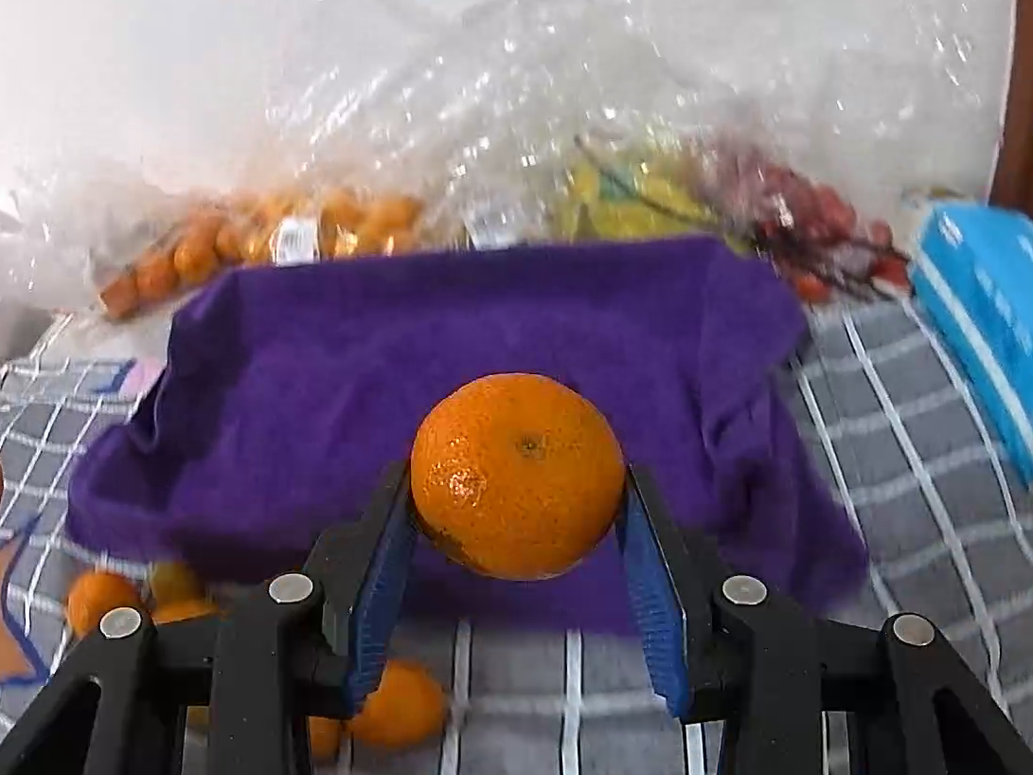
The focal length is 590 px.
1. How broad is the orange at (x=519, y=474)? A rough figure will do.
4 centimetres
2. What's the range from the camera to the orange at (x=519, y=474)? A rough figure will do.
10 centimetres
